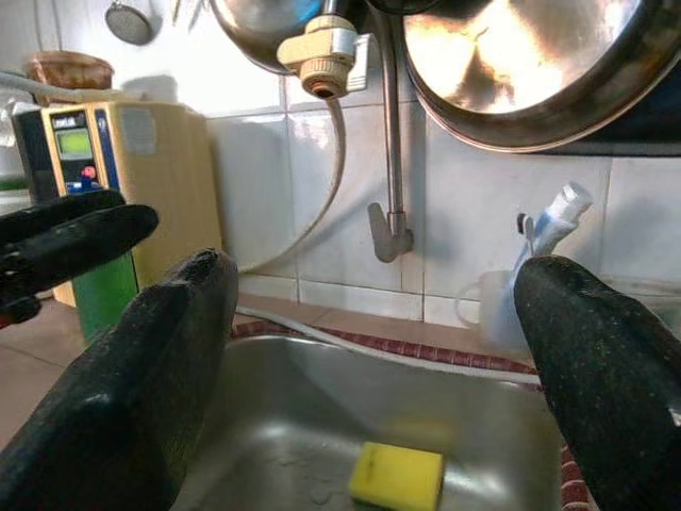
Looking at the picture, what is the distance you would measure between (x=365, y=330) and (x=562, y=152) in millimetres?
308

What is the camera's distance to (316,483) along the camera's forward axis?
51.4 cm

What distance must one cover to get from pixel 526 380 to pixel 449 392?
8.5 centimetres

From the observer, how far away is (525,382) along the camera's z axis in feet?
1.383

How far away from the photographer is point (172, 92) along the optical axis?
674mm

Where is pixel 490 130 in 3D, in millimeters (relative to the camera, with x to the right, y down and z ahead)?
(146, -120, 427)

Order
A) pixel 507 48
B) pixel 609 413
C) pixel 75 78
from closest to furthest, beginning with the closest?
pixel 609 413 → pixel 507 48 → pixel 75 78

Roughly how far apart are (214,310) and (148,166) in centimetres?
50.4

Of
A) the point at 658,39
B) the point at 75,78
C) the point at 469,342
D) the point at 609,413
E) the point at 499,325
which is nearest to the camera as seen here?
the point at 609,413

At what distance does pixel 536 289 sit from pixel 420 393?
426 millimetres

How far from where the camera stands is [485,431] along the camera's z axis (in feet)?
1.495

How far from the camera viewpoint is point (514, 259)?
1.641 feet

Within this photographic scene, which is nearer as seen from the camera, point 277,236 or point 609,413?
point 609,413

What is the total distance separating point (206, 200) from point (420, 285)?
0.329 m

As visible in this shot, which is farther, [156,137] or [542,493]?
[156,137]

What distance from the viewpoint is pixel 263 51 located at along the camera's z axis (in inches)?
18.49

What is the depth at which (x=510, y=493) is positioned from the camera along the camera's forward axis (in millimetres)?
436

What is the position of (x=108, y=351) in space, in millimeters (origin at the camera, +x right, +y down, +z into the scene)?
(-34, 14, 61)

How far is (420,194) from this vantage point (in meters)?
0.532

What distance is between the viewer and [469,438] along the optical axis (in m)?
0.469

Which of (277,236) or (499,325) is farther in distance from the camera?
(277,236)

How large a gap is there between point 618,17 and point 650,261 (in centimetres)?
24.5

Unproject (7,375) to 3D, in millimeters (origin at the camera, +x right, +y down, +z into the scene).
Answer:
(-380, 141, 482)
